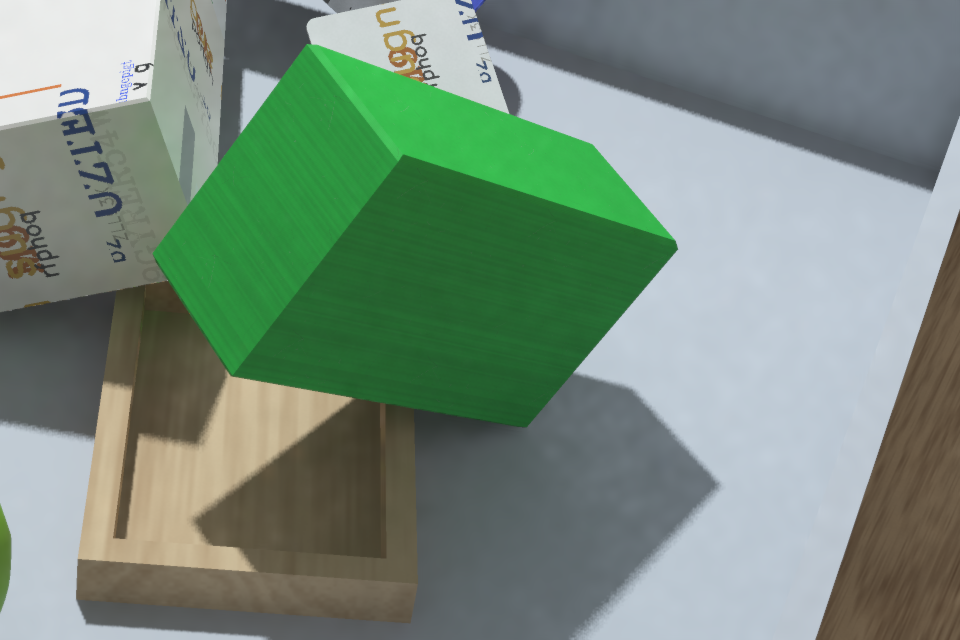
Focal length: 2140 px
how far is point (736,275) from the tray seen at (241,484) in real life ~0.188 metres
I'd like to know how much farther point (222,110) is than the block seen at (408,246) from where the camera is. Estimated 0.186 metres.
Taking 0.38 metres as the threshold, is point (288,230) beyond it from the camera? Reply YES or NO. YES
